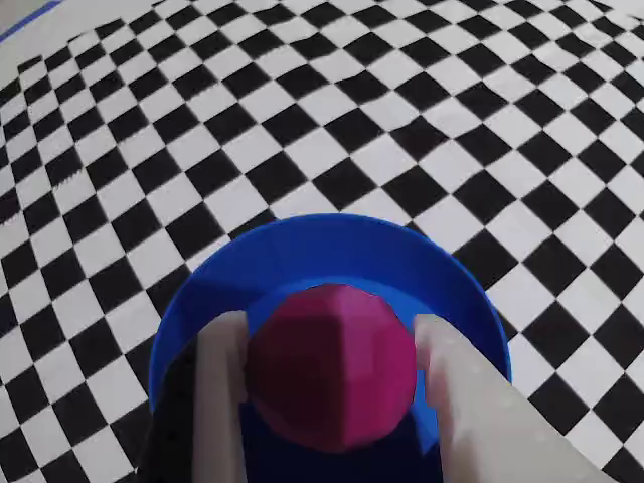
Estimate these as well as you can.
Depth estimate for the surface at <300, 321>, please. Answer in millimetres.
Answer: 115
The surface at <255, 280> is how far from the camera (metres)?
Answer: 0.185
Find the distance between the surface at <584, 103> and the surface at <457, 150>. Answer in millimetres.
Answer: 78
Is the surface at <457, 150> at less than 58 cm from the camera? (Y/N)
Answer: Y
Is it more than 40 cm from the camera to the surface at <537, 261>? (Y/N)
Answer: N
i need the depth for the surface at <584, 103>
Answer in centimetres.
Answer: 24.8
